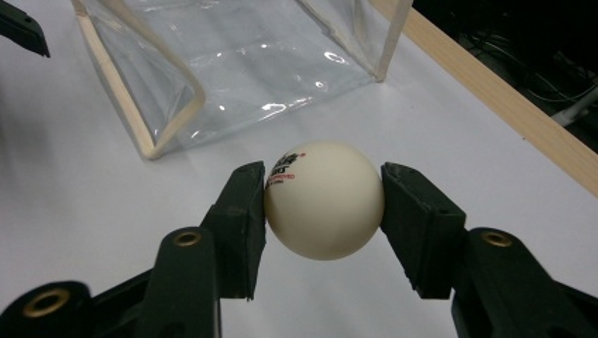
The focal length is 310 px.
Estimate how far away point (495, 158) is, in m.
0.29
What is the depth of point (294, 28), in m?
0.36
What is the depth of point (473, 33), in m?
1.60
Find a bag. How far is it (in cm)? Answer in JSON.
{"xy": [210, 65], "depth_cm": 30.6}
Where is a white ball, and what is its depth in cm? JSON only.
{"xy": [325, 193], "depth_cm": 7.2}
